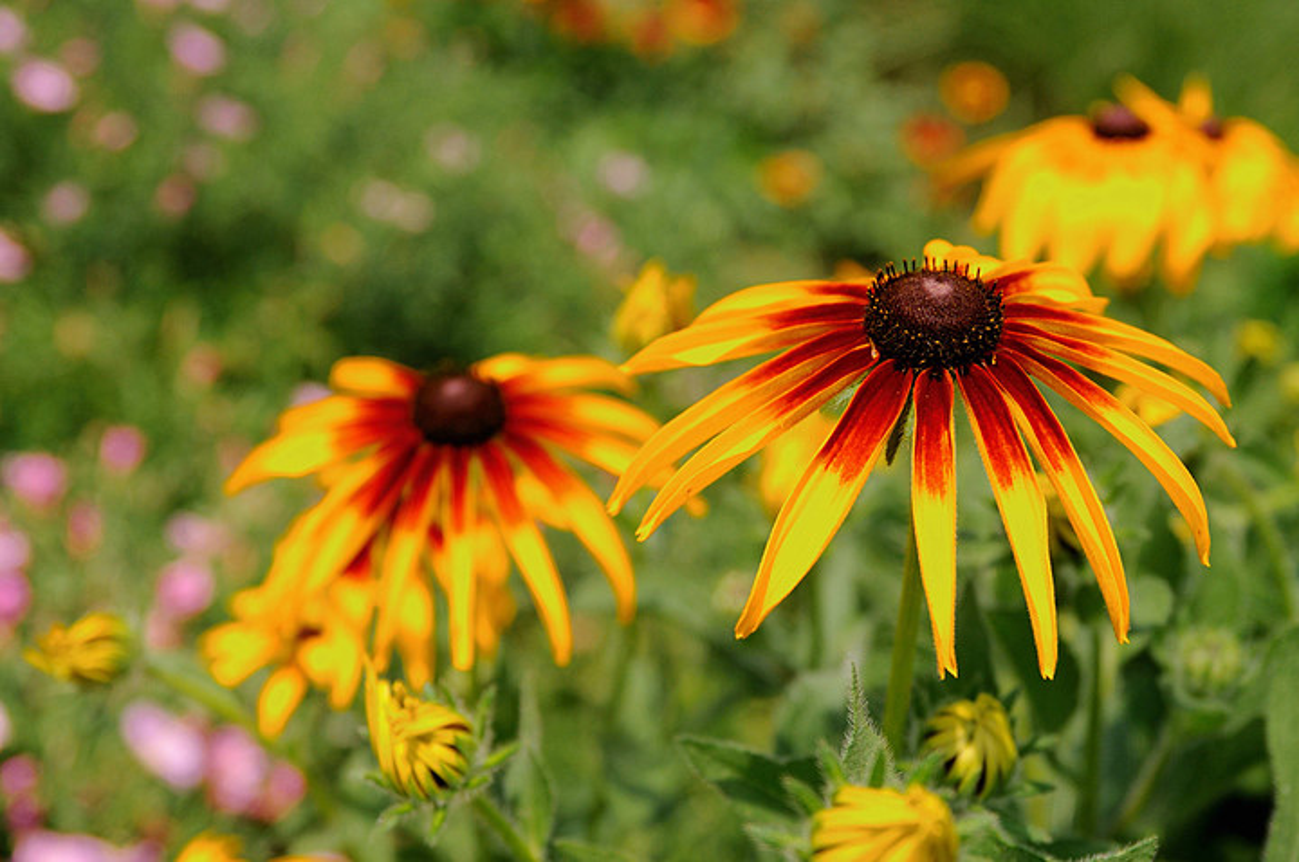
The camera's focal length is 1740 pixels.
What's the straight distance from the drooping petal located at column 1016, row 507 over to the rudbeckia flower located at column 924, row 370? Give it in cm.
2.8 cm.
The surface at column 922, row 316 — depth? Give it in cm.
26.4 cm.
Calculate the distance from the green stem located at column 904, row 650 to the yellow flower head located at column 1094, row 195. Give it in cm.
17.6 cm.
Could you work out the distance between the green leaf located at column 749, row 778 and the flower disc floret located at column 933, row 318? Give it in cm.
8.7 cm.
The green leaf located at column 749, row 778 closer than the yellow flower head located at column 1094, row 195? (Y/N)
Y.
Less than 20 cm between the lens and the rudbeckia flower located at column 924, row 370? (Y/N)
N.
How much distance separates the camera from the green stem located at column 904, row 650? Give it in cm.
26.7 cm.
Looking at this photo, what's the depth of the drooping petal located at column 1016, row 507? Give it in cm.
25.1 cm.
